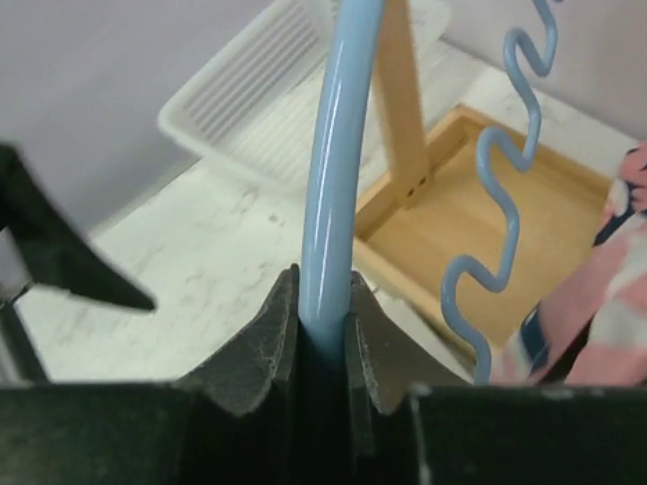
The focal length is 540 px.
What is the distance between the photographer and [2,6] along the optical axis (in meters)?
0.58

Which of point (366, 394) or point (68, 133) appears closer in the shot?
point (366, 394)

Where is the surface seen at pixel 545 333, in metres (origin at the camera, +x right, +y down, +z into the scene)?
(0.074, 0.030, 0.180)

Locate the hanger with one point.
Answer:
[337,125]

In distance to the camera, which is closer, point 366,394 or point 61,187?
point 366,394

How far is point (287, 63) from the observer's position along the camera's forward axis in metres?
0.81

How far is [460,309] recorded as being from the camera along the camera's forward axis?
0.57 metres

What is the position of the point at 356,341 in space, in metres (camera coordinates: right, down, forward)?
(0.006, 0.017, 0.095)

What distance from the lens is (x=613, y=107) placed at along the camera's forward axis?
63.9 centimetres

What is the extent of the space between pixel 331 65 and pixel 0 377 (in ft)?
2.36

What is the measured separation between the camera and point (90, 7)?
0.64 m

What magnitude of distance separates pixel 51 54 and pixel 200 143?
0.21 metres

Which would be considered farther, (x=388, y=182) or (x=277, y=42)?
(x=277, y=42)

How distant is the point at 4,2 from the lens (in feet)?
1.89

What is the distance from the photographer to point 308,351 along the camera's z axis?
0.331 ft

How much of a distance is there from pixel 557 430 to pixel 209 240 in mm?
694

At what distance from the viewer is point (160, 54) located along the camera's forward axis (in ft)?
2.39

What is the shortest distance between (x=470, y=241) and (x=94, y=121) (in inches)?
20.34
